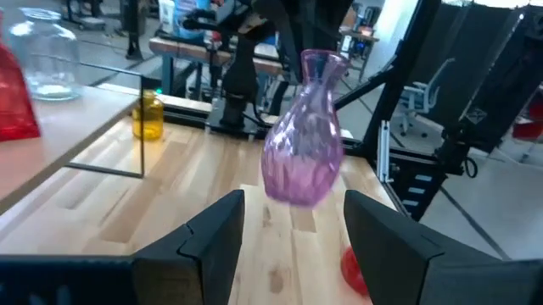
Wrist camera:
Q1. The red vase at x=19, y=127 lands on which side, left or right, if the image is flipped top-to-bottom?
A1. left

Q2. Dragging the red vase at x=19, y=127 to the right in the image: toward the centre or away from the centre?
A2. toward the centre

